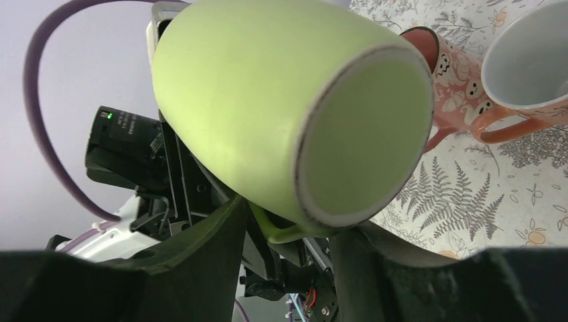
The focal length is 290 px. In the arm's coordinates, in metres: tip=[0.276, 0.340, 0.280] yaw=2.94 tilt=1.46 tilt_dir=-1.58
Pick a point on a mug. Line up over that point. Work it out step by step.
Mug: pixel (291, 90)
Going straight down, the gripper lands at: (545, 247)
Offset right in the image ≈ 0.072 m (as if seen from straight overhead; perspective puts the point's pixel left of the landing spot)
Offset up in the image ≈ 0.001 m
Image right, in the arm's axes = (cos(yaw), sin(yaw)) = (cos(2.94), sin(2.94)) = (-0.980, 0.200)
Image up, in the arm's axes = (-sin(yaw), cos(yaw)) = (-0.200, -0.980)
Move = offset right × image right + offset up × image up = 0.072 × (-0.980, 0.200) + 0.001 × (-0.200, -0.980) = (-0.071, 0.013) m
Goal = tip + move = (0.276, 0.340) + (-0.071, 0.013) = (0.205, 0.353) m
Length of the move = √((-0.071)² + 0.013²) = 0.072 m
Lined up before the move (within 0.02 m)? 0.072 ≥ 0.02, so no
